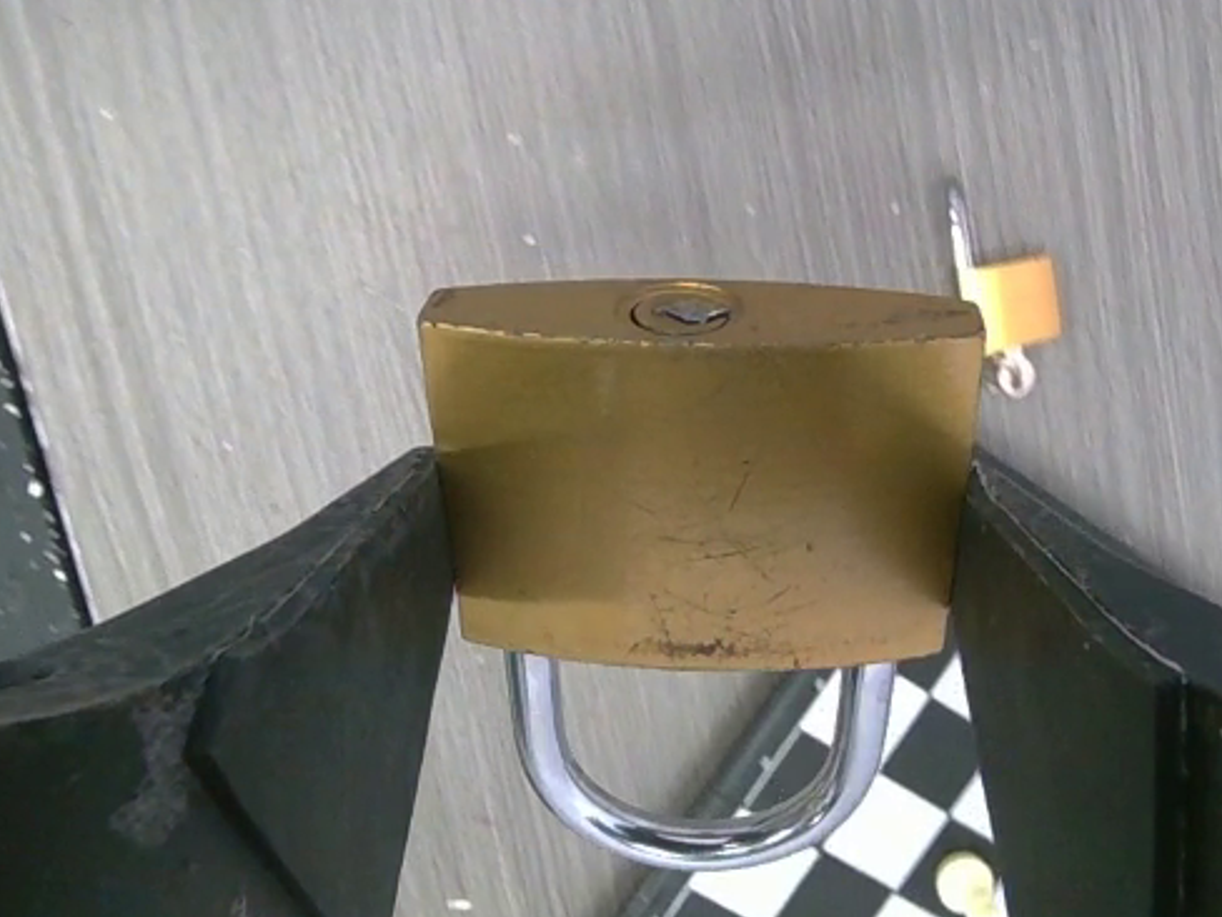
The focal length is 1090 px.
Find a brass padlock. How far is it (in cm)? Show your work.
Position in the image: (702, 437)
Edge pixels: (441, 474), (967, 474)
Size in the image = 967 − 441 = 526 px
Actual size ≈ 6.4 cm
Distance = focal length × actual size ÷ size in the image = 1090 × 6.4 ÷ 526 = 13.3 cm
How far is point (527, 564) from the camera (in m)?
0.14
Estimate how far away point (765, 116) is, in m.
0.38
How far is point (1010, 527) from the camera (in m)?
0.12
